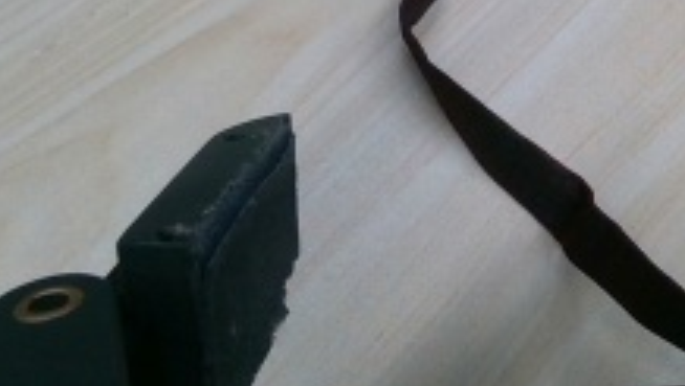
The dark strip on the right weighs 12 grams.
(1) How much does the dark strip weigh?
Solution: 12 grams
(2) How far is the spot at (388, 14) from where the picture was taken (cm)? Leave out the unit.
Solution: 18.2
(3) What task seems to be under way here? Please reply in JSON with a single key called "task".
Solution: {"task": "possibly picking up or moving a strip of fabric on a table"}
(4) Nearer to camera: the spot at (92, 58), or the spot at (441, 375)?
Solution: spot at (441, 375)
(5) Estimate the real-world distance between the spot at pixel (601, 214) and the spot at (366, 349). [cm] Leave out the unit.
Solution: 5.9
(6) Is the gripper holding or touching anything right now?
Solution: The gripper doesn't appear to be holding or touching anything.
(7) Depth reading at the spot at pixel (601, 214) (cm)? Leave out the unit.
Solution: 14.8
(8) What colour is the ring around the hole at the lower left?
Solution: The ring is a brassy gold colour.
